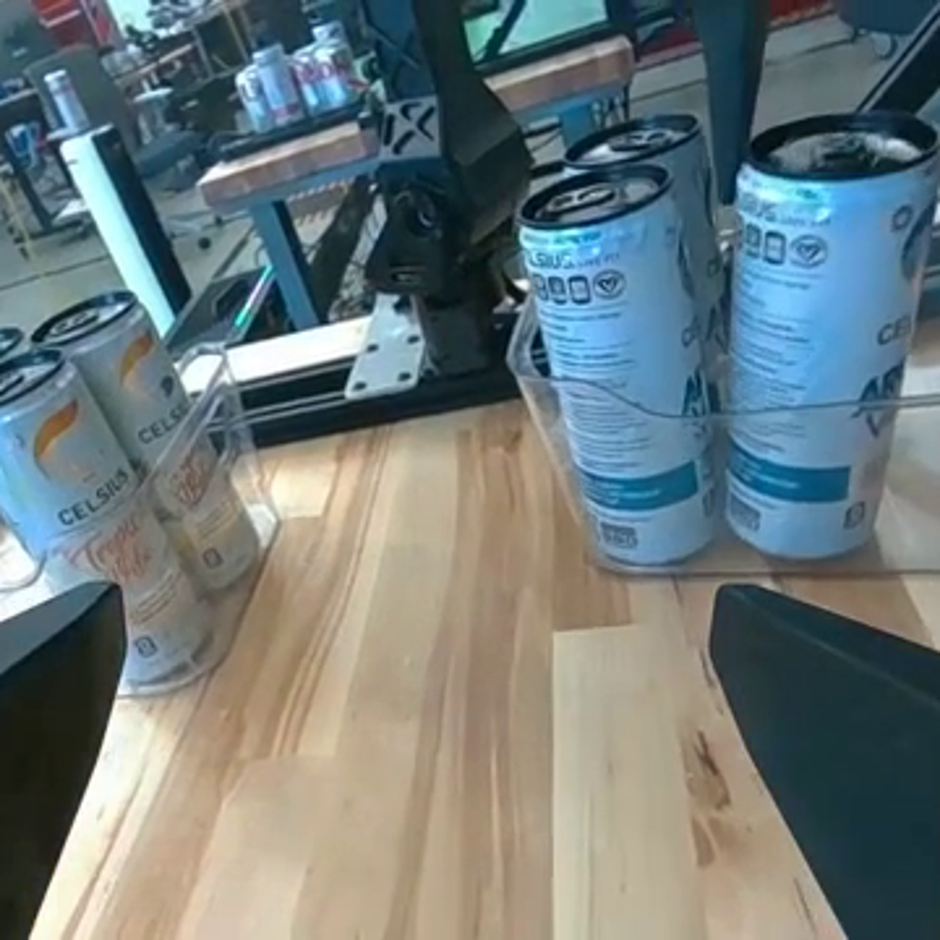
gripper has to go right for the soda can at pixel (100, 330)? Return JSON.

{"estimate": false}

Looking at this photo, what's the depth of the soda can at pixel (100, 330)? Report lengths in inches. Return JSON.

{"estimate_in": 14.9}

